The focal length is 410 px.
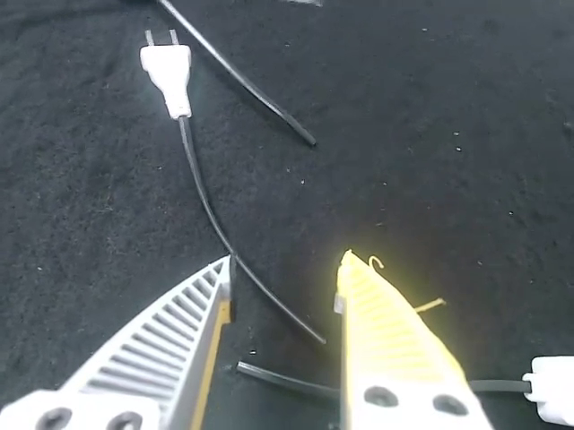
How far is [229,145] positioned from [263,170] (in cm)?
2.1

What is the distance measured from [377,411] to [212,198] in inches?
5.21

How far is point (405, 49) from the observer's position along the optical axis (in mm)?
253

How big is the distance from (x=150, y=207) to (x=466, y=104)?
0.627ft

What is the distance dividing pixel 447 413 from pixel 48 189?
172mm

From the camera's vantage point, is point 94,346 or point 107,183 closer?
point 94,346

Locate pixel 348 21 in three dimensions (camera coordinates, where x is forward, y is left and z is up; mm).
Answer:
(254, -45, 117)

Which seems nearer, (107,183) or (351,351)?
(351,351)

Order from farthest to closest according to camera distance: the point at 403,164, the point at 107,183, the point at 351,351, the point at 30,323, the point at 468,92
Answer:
the point at 468,92, the point at 403,164, the point at 107,183, the point at 30,323, the point at 351,351

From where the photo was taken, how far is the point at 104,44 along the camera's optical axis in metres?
0.211

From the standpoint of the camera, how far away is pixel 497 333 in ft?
0.629

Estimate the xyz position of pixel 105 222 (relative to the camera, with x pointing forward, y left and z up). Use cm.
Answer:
(17.7, 7.4, -0.6)

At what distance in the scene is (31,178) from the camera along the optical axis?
7.02 inches

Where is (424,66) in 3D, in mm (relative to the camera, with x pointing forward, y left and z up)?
(251, -91, 87)

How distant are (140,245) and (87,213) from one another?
0.027 metres

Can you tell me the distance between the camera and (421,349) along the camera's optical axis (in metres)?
0.091

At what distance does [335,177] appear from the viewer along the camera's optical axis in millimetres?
208

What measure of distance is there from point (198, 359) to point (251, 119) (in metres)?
0.146

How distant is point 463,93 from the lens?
0.247m

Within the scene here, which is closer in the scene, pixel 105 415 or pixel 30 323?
pixel 105 415

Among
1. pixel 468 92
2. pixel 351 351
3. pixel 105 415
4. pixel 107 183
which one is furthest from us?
pixel 468 92

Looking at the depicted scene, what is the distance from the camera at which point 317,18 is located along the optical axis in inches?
9.84

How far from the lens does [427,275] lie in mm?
197
